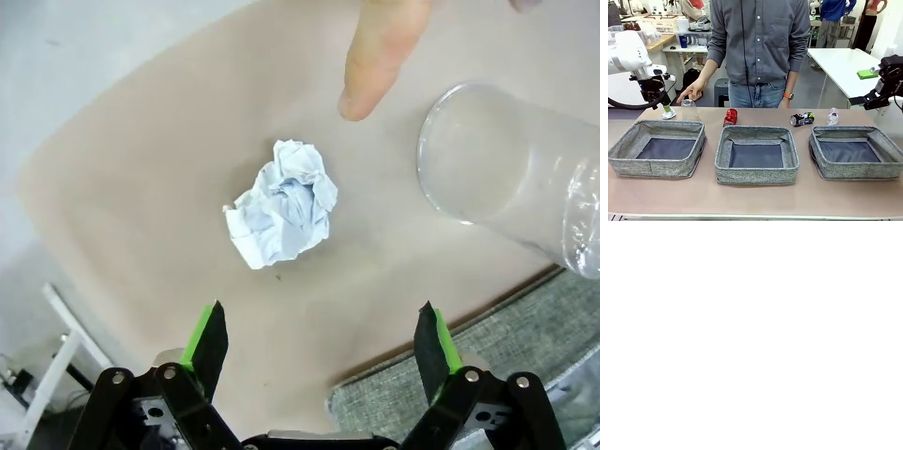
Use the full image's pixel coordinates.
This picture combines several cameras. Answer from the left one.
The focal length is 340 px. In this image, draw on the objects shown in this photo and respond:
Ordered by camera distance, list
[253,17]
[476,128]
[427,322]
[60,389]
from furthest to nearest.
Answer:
[60,389], [476,128], [253,17], [427,322]

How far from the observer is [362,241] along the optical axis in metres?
0.200

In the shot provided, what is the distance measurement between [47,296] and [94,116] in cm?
142.7

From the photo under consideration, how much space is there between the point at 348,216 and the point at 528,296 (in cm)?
16.1

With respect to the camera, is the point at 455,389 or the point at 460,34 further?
the point at 460,34

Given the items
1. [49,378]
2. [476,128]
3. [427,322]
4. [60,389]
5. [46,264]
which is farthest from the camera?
[60,389]

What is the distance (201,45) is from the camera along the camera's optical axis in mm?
150

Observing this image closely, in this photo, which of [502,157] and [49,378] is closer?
[502,157]

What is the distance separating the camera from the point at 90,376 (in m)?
1.263

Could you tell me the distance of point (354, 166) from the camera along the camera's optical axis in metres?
0.182

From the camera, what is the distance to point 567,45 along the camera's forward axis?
15.9cm

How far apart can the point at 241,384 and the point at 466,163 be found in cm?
21.9

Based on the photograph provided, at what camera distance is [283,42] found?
15.4 cm

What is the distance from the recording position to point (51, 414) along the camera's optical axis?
4.156 feet

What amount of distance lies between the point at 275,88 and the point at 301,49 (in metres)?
0.024

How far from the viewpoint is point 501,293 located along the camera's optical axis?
231mm

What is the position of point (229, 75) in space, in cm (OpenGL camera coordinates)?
(-3.8, 7.9, -15.7)

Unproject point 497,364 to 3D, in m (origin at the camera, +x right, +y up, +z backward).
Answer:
(0.129, -0.090, -0.189)

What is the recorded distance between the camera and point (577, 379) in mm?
283

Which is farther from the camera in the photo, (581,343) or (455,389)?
(581,343)

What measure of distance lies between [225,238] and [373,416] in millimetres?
151

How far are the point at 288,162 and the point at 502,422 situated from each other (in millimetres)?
142

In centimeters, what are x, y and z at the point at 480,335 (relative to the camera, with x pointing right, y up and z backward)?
(12.7, -7.7, -21.6)
